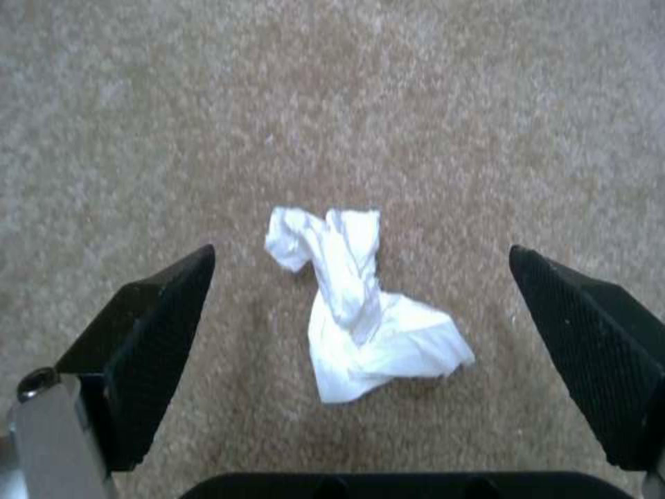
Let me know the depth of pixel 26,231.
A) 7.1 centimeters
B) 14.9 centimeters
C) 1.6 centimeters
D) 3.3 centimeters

B

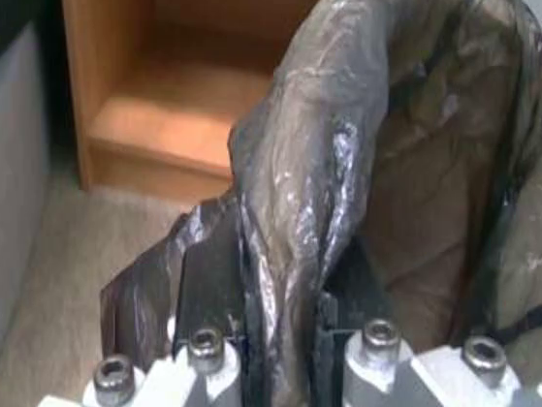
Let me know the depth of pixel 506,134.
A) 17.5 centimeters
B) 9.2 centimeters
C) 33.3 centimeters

A

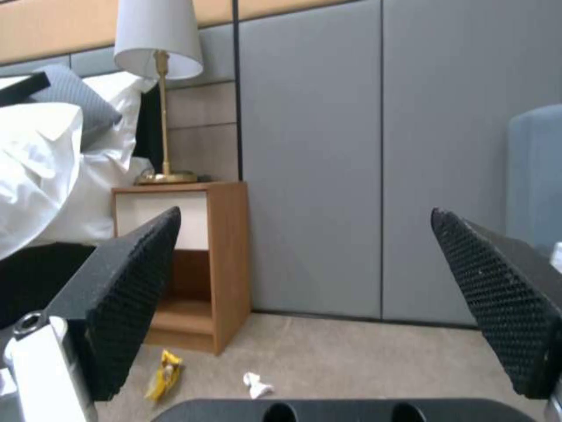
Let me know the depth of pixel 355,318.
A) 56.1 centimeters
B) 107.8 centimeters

B

